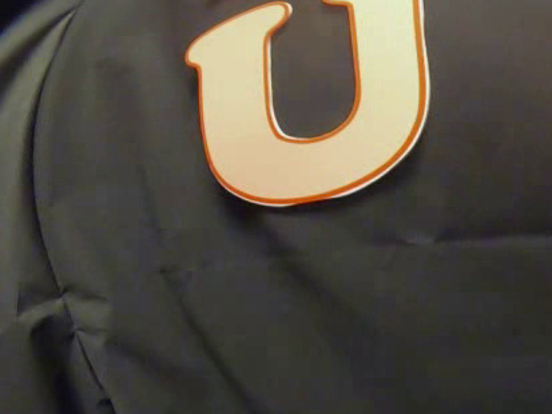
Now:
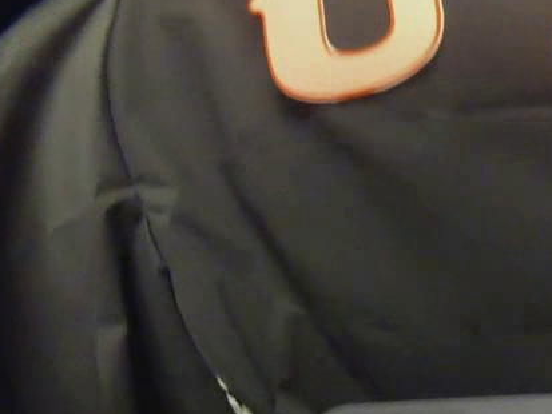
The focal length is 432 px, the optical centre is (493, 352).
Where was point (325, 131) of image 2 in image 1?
[276, 248]
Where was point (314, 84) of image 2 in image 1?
[259, 180]
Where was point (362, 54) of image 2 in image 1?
[319, 139]
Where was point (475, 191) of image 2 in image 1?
[465, 344]
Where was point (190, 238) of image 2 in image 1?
[132, 361]
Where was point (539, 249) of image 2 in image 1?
[543, 413]
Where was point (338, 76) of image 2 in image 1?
[289, 171]
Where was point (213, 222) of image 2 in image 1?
[156, 343]
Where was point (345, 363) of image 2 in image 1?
out of view
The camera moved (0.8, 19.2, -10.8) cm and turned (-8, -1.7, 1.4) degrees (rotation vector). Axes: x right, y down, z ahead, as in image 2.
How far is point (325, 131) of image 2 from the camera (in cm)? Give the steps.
Same point in image 1: (276, 248)
Lens distortion: too large to triangulate
Depth ≈ 54.2 cm
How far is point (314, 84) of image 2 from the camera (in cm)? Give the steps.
Same point in image 1: (259, 180)
Lens distortion: too large to triangulate
Depth ≈ 48.3 cm
